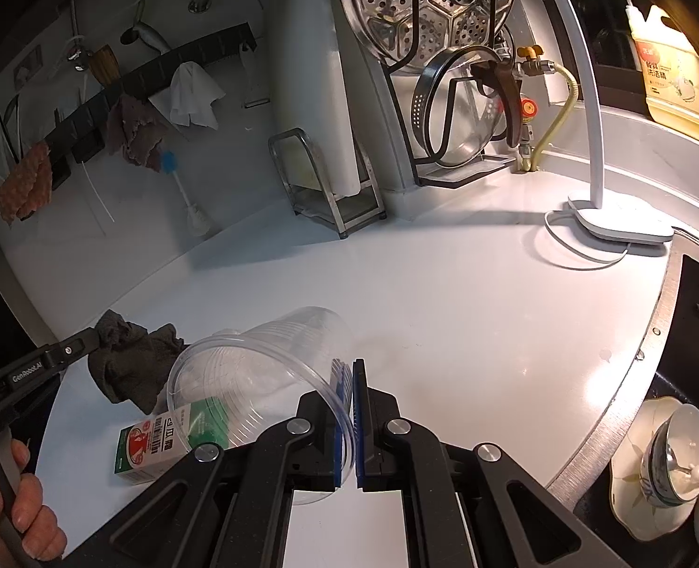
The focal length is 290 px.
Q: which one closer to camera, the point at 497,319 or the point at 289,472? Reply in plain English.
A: Of the point at 497,319 and the point at 289,472, the shallower in depth is the point at 289,472.
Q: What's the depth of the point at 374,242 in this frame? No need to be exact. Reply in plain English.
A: Relative to the camera, the point at 374,242 sits at a depth of 373 mm.
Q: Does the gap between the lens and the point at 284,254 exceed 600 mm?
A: No.
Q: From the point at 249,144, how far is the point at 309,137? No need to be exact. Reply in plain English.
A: As the crow flies, the point at 249,144 to the point at 309,137 is 221 mm.
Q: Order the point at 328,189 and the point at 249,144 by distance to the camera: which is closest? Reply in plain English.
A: Comparing the point at 328,189 with the point at 249,144, the nearer to the camera is the point at 328,189.
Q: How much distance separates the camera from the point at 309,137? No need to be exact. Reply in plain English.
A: Relative to the camera, the point at 309,137 sits at a depth of 335 mm.
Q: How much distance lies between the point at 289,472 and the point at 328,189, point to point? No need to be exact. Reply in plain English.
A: Going straight from the point at 289,472 to the point at 328,189 covers 350 mm.
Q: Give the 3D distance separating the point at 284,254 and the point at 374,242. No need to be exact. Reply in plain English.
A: Going straight from the point at 284,254 to the point at 374,242 covers 144 mm.
